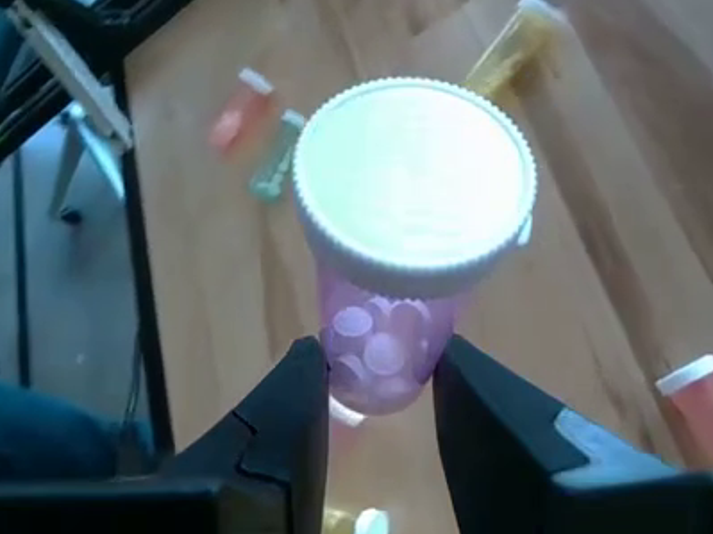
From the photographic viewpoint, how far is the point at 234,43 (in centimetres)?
48.6

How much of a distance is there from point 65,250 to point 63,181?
0.806 feet

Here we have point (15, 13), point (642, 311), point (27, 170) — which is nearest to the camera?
point (642, 311)

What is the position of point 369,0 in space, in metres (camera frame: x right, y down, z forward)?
(0.009, -0.195, 0.421)

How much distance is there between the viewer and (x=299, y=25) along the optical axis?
452 mm

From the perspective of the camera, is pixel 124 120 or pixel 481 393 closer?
pixel 481 393

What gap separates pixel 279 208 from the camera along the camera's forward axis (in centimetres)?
42.1

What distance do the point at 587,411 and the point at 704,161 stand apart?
0.447ft

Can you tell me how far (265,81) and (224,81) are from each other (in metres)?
0.051

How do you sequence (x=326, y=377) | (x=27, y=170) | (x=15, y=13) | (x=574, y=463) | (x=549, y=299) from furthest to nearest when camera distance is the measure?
(x=27, y=170) > (x=15, y=13) > (x=549, y=299) > (x=326, y=377) > (x=574, y=463)

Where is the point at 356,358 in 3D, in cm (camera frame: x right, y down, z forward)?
(0.0, 1.4, 9.2)

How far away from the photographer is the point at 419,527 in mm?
321

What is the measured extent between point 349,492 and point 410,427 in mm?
55

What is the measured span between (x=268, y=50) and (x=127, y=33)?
7.04 inches

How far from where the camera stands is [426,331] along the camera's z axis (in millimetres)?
83

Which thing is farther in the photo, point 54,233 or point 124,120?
point 54,233

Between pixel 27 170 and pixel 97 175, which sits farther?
pixel 27 170

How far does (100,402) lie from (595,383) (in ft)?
5.405

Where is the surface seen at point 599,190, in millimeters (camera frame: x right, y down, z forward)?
(129, -41, 313)

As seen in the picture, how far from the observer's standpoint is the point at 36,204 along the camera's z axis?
2071mm

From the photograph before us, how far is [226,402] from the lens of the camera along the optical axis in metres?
0.406

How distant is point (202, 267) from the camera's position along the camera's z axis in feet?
1.464

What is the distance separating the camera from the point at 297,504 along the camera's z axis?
0.220ft
